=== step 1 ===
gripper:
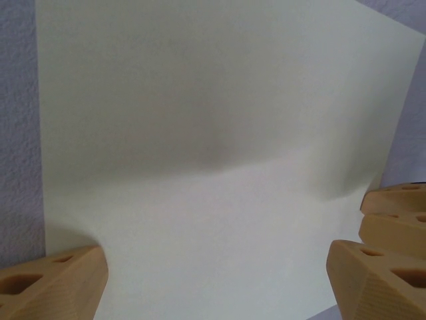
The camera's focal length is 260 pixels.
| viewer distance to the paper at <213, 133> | 10 cm |
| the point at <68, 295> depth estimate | 7 cm |
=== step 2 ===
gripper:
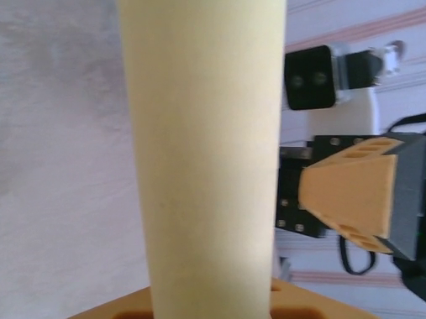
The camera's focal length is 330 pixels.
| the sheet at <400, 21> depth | 59 cm |
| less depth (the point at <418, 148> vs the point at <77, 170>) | The point at <418, 148> |
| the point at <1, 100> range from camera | 23 cm |
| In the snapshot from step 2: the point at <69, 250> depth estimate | 27 cm |
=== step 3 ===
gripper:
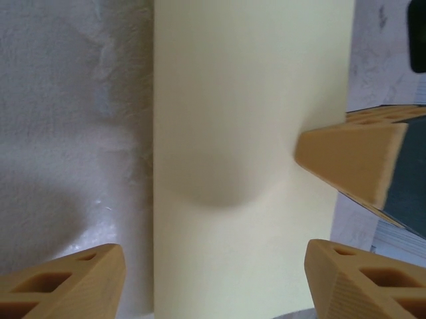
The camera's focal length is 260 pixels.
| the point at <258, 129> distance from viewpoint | 11 cm |
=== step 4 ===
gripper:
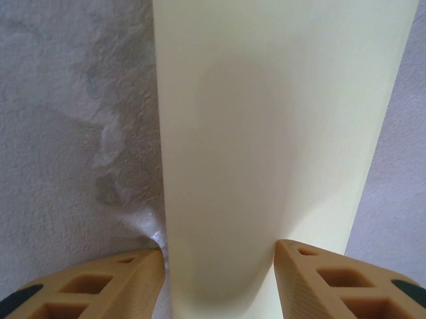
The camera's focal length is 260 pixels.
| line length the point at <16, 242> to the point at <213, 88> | 7 cm |
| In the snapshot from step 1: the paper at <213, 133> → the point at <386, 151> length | 14 cm |
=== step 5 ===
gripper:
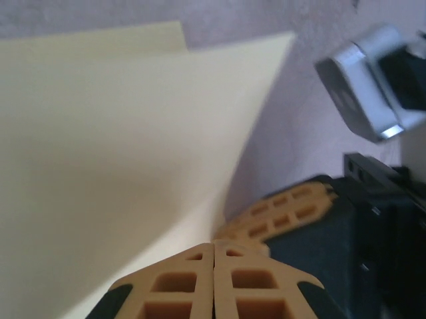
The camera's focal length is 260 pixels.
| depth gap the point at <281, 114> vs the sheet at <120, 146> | 7 cm |
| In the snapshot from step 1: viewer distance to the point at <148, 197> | 10 cm |
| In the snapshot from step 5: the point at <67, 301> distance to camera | 9 cm |
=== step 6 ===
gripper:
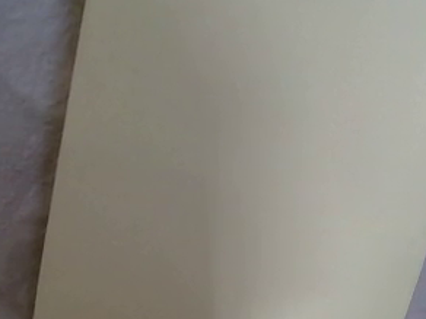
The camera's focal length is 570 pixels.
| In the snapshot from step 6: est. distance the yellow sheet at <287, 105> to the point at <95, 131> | 3 cm |
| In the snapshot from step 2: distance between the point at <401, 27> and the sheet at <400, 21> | 1 cm |
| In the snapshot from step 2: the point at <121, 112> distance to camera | 34 cm |
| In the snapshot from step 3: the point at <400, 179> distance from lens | 10 cm |
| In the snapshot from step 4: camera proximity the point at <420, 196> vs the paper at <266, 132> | The paper at <266, 132> |
